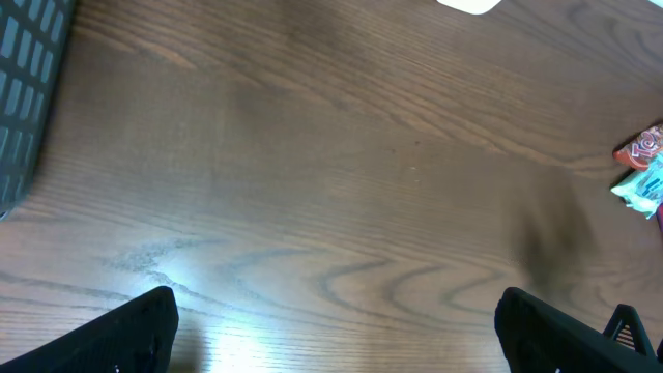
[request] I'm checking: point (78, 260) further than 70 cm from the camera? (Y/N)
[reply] N.
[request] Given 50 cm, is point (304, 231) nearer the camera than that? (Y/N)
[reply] Y.
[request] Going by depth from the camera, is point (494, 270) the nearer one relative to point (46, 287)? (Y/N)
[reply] N.
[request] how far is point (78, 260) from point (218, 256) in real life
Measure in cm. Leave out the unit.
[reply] 13.7
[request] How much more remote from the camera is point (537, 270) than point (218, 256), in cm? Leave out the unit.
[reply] 15.3
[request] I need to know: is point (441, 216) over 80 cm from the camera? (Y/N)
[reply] N.
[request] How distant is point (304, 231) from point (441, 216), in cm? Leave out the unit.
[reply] 20.0
